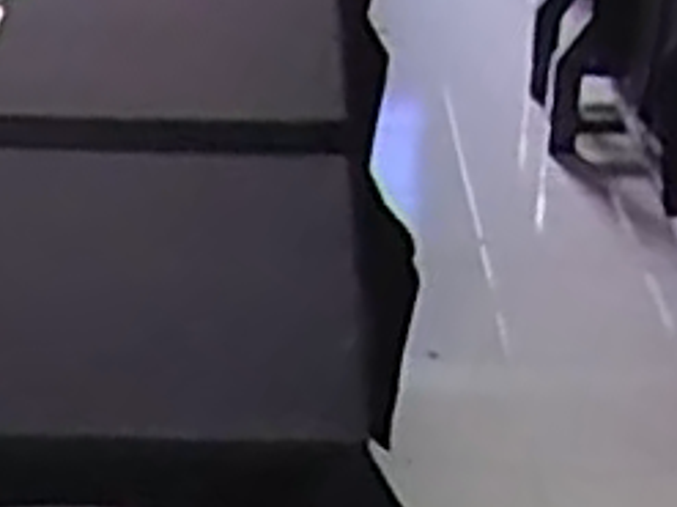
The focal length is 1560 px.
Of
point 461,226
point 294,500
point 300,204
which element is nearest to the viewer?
point 294,500

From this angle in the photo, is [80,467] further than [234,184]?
No

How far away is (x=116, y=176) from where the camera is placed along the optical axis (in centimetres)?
114.2

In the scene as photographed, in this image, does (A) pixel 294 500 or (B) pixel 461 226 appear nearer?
(A) pixel 294 500

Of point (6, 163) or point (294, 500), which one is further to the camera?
point (6, 163)

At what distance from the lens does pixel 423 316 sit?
276.6 centimetres

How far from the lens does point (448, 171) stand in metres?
2.874

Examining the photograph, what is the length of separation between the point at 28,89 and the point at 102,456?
526 millimetres

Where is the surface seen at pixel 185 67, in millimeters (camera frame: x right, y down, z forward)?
(-128, -155, 1293)

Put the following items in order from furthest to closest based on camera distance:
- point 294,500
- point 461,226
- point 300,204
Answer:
point 461,226 → point 300,204 → point 294,500

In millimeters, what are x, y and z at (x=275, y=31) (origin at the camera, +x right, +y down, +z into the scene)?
(-52, -185, 1300)

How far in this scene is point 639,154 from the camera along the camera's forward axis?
282.9cm

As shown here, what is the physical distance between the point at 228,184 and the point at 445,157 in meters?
1.803

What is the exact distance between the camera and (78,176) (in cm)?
116.6

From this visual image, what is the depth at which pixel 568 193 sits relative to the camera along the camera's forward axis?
289.1 centimetres

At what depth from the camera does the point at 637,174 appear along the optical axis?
2816 millimetres

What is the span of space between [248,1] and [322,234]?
29.2 centimetres

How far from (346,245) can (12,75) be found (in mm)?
412

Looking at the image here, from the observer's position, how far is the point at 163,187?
1134 mm

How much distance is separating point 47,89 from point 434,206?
61.75 inches

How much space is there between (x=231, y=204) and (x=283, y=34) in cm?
24.8

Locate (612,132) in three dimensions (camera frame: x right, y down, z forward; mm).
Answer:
(504, -224, 2943)

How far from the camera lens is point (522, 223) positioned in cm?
287.1
